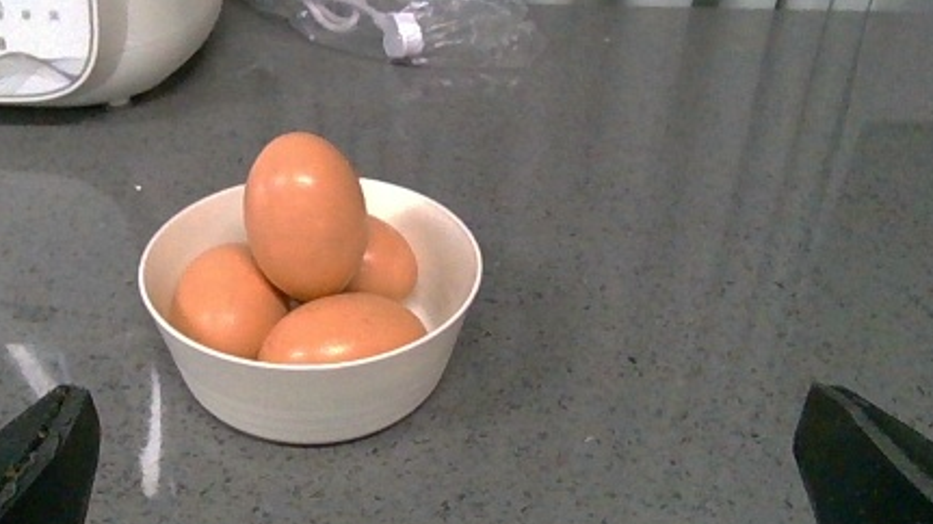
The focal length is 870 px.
A string stretched from the egg @ (304,195) to the white bowl @ (276,401) would measure 2.7 inches.
Measured across, the egg @ (304,195) comes to 1.6 inches.
